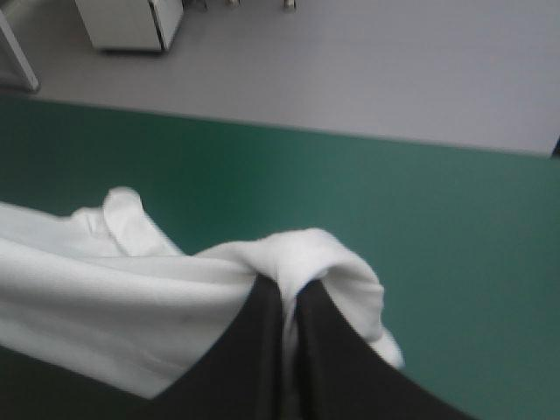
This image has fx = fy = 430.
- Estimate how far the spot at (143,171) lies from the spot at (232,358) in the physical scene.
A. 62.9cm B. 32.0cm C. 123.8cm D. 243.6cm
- A. 62.9cm
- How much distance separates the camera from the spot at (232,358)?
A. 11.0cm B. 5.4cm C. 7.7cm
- C. 7.7cm
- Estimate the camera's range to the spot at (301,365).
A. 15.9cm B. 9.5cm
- B. 9.5cm
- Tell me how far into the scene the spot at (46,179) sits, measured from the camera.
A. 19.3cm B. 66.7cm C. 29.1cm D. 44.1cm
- B. 66.7cm
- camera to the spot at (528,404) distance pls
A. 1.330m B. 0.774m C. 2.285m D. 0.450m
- D. 0.450m
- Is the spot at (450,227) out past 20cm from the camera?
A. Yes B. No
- A. Yes
